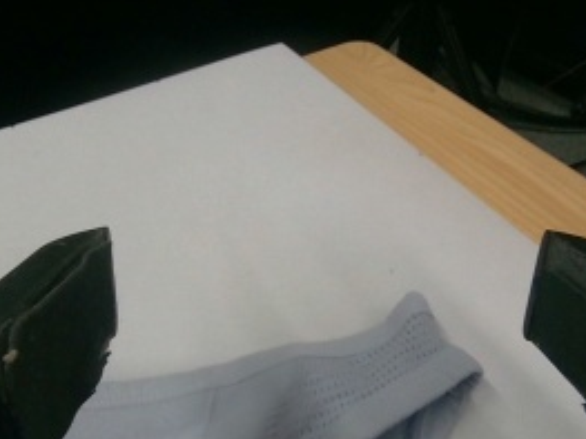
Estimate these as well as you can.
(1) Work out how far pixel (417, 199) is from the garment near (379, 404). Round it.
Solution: My estimate is 16 cm.
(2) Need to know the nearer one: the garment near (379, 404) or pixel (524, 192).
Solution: The nearer one is the garment near (379, 404).
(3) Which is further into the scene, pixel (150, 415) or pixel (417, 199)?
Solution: pixel (417, 199)
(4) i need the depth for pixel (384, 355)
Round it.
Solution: 21 cm from the camera.
